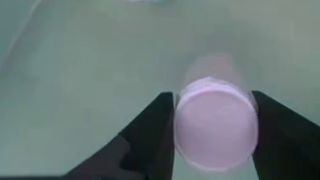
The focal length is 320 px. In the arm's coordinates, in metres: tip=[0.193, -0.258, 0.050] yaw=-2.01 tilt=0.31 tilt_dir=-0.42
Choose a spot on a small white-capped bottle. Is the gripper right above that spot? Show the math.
Small white-capped bottle: at (213, 122)
Going straight down, the gripper lands at: (215, 108)
Offset right in the picture ≈ -0.001 m
Offset up in the picture ≈ 0.000 m
Picture right, in the arm's axes = (cos(yaw), sin(yaw)) = (cos(-2.01), sin(-2.01)) = (-0.425, -0.905)
Picture up, in the arm's axes = (-sin(yaw), cos(yaw)) = (0.905, -0.425)
Move = offset right × picture right + offset up × picture up = -0.001 × (-0.425, -0.905) + 0.000 × (0.905, -0.425) = (0.000, 0.001) m
New position = tip + move = (0.193, -0.258) + (0.000, 0.001) = (0.193, -0.257) m
Length of the move = √(0.000² + 0.001²) = 0.001 m
Lined up (within 0.02 m)? 0.001 < 0.02, so yes
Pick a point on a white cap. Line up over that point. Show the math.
White cap: at (184, 134)
Going straight down, the gripper lands at: (215, 108)
Offset right in the picture ≈ -0.010 m
Offset up in the picture ≈ -0.004 m
Picture right, in the arm's axes = (cos(yaw), sin(yaw)) = (cos(-2.01), sin(-2.01)) = (-0.425, -0.905)
Picture up, in the arm's axes = (-sin(yaw), cos(yaw)) = (0.905, -0.425)
Move = offset right × picture right + offset up × picture up = -0.010 × (-0.425, -0.905) + (-0.004) × (0.905, -0.425) = (0.001, 0.011) m
New position = tip + move = (0.193, -0.258) + (0.001, 0.011) = (0.194, -0.247) m
Length of the move = √(0.001² + 0.011²) = 0.011 m
Lined up before the move (within 0.02 m)? 0.011 < 0.02, so yes
